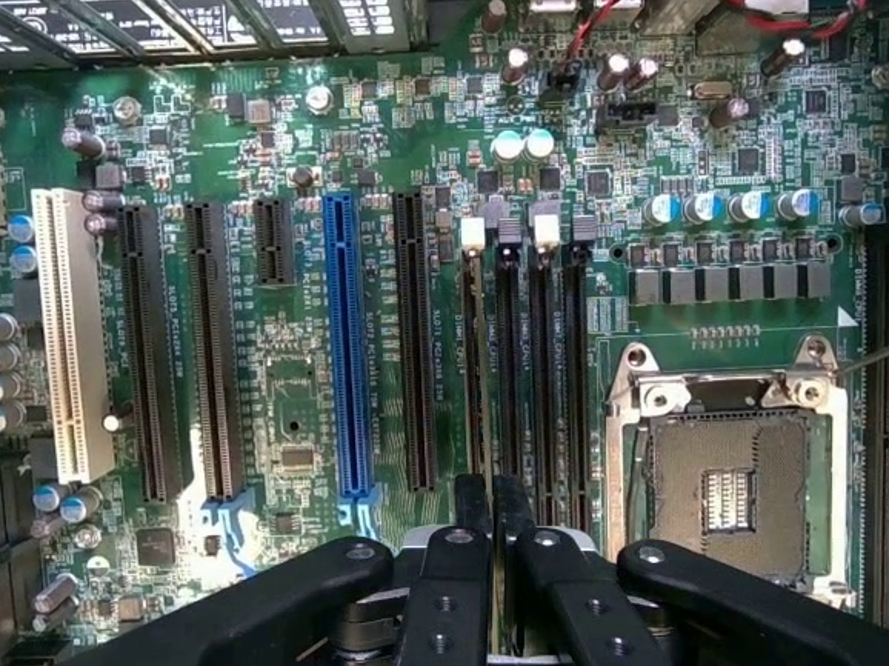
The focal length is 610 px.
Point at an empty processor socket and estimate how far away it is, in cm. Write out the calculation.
Position in the image: (728, 485)
Opposite edges: (652, 493), (805, 495)
Size in pixels = √((805 - 652)² + (495 - 493)²) = 153 px
Actual size ≈ 5.0 cm
Depth = focal length × actual size / size in pixels = 610 × 5.0 / 153 = 19.9 cm
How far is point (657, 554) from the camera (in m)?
0.103
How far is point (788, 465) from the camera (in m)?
0.190
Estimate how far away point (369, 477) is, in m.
0.188
